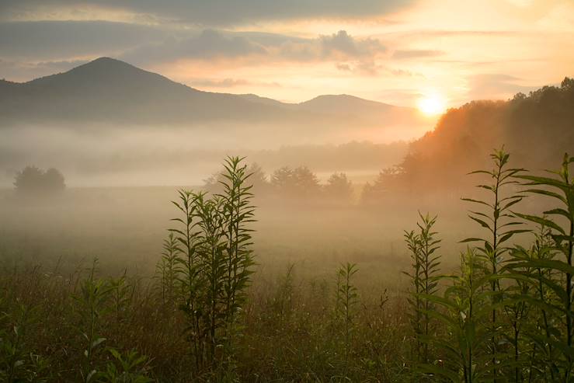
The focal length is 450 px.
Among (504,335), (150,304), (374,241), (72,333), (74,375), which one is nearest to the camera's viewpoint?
(504,335)

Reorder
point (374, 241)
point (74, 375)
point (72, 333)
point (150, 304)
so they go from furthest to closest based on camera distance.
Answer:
1. point (374, 241)
2. point (150, 304)
3. point (72, 333)
4. point (74, 375)

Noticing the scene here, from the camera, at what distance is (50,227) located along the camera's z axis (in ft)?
180

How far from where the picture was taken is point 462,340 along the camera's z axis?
7.00 ft

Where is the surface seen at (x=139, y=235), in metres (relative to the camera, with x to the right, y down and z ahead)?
(-15.63, 4.69, 48.00)

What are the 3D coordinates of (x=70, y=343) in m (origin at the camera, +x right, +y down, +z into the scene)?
(-2.91, 2.04, 6.09)

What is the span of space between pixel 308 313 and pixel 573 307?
258 inches

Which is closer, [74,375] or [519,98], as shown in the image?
[74,375]

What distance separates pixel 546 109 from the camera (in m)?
40.0

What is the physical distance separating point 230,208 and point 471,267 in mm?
3814

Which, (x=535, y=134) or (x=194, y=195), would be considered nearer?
(x=194, y=195)

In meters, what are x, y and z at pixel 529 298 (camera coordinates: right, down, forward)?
(1.06, 0.47, 1.97)

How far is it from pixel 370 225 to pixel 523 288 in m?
49.8

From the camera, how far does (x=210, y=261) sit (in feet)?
18.9

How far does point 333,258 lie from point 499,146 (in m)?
19.9

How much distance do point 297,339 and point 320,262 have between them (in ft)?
76.2

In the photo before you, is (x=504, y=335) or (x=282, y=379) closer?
(x=504, y=335)

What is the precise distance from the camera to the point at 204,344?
19.5 feet

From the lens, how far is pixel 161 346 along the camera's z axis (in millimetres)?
6207

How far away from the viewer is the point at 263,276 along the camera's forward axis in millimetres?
22016

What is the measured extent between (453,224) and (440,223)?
1943 mm

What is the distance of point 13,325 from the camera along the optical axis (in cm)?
653

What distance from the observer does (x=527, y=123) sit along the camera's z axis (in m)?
41.2
